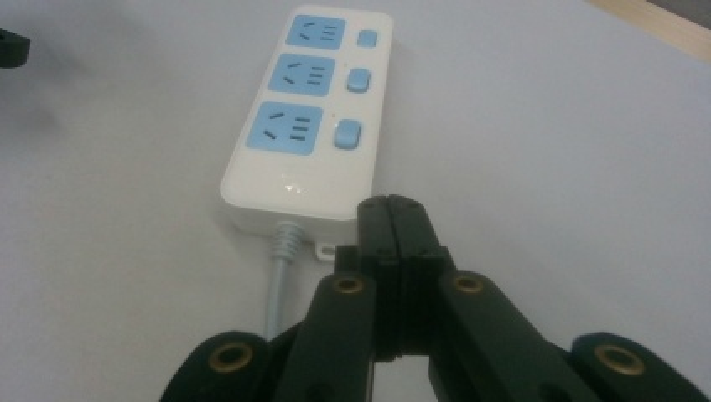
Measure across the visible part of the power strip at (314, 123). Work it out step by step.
Physical span ≈ 7.2 cm
Edge pixels: (254, 104), (377, 144)
Span in pixels = √((377 - 254)² + (144 - 104)²) = 129 px
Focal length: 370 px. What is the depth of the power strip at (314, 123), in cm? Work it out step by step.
Distance = focal length × physical span / span in pixels = 370 × 7.2 / 129 = 20.7 cm
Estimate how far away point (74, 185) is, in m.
0.202
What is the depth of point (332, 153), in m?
0.183
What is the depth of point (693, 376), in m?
0.161
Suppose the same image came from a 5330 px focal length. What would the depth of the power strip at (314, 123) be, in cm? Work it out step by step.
Distance = focal length × physical span / span in pixels = 5330 × 7.2 / 129 = 297.5 cm
